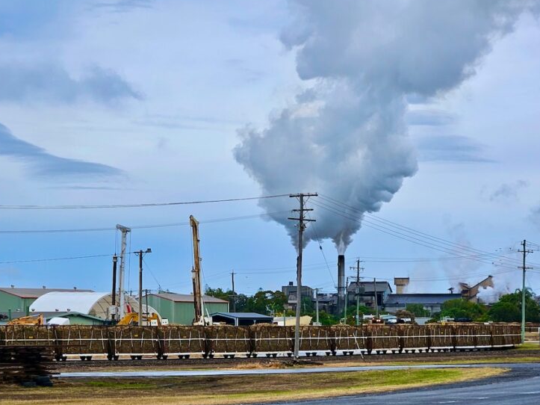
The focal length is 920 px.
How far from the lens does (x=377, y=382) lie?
4102 centimetres

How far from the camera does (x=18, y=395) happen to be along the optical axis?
103 feet

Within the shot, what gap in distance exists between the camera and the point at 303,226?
6110 centimetres

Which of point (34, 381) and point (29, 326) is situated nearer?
point (34, 381)

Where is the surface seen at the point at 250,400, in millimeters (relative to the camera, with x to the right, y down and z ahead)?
(-603, 6131, 28518)

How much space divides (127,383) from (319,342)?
39050mm

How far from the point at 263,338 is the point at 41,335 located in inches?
744

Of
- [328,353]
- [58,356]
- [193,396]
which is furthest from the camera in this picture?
[328,353]

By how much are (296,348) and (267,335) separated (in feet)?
48.0

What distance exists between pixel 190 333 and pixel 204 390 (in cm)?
3342

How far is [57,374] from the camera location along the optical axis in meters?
38.9

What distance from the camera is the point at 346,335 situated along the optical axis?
262ft

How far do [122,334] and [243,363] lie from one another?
36.5 ft

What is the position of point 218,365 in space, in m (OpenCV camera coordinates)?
(-3.26, 10.33, 58.07)

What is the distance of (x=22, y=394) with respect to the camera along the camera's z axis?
31.8m

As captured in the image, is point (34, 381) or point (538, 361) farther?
point (538, 361)

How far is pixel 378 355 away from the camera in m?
78.1

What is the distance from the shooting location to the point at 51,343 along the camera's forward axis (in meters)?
63.4

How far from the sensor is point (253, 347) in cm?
7336

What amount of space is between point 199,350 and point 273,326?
902 cm

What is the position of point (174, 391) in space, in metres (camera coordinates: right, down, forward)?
(-3.74, 7.42, 35.88)

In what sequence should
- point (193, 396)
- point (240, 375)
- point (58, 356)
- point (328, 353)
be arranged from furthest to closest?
1. point (328, 353)
2. point (58, 356)
3. point (240, 375)
4. point (193, 396)
